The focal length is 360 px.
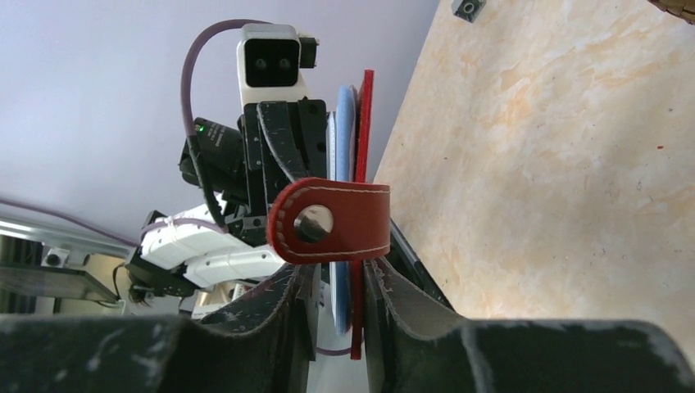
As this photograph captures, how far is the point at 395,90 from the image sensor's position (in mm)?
742

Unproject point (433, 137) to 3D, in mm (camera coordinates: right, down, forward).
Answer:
(128, -91, 530)

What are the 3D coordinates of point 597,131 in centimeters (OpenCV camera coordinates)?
(18.8, -5.1, 26.3)

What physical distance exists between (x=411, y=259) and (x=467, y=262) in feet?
0.396

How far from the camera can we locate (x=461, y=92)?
480 mm

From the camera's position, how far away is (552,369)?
0.031m

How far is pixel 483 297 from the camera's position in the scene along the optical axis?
0.336 meters

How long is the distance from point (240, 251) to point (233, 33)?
0.417m

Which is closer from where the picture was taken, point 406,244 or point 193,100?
point 406,244

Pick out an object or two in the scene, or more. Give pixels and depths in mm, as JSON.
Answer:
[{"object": "blue card", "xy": [342, 278], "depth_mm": 127}]

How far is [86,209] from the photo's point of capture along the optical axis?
73.3 centimetres

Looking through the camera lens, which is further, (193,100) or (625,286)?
(193,100)

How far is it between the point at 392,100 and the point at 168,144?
469 mm

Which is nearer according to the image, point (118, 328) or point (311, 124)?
point (118, 328)

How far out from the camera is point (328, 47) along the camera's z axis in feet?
2.277

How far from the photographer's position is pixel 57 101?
65.5cm

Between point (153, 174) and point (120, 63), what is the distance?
217mm

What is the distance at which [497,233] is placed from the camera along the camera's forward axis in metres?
0.341
